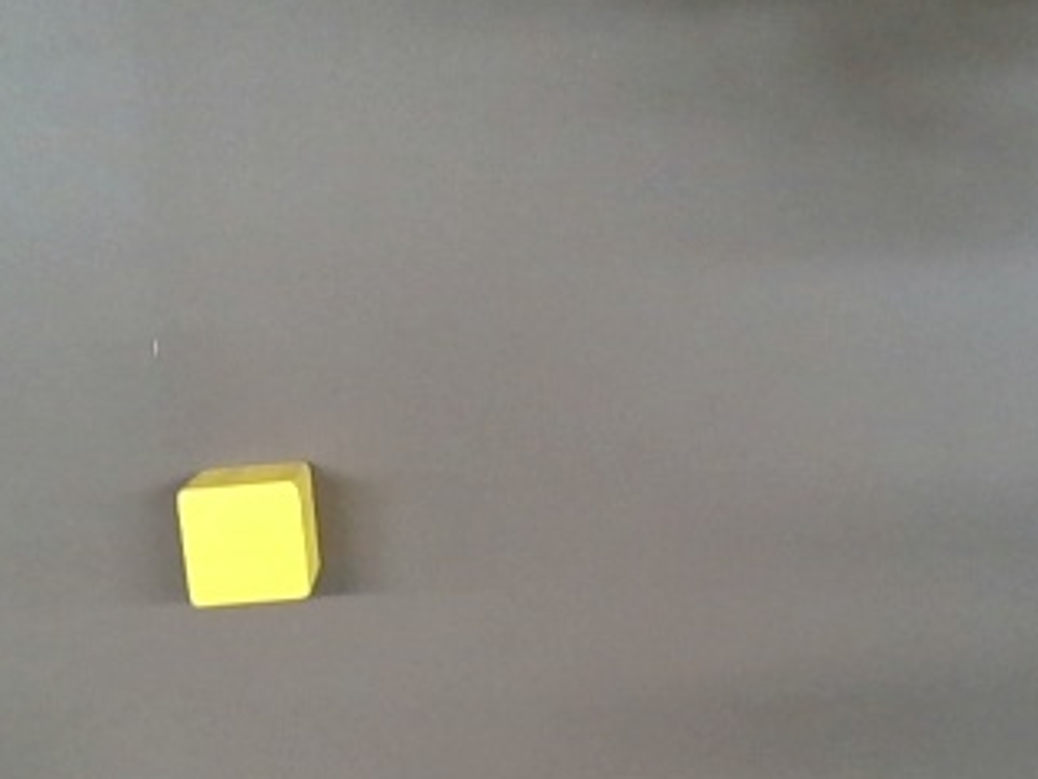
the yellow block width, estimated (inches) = 2
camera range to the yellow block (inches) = 20
